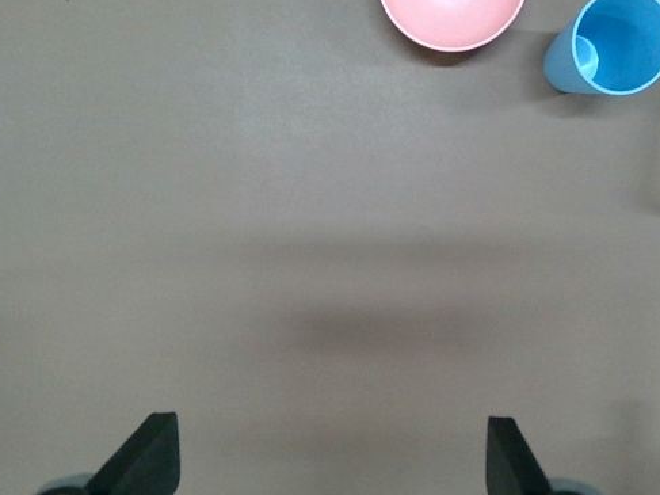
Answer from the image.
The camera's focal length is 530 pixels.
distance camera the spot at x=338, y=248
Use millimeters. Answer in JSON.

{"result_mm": 541}

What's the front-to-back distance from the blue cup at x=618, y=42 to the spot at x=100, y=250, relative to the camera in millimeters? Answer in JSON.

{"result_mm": 102}

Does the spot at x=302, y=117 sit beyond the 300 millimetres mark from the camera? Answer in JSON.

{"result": true}

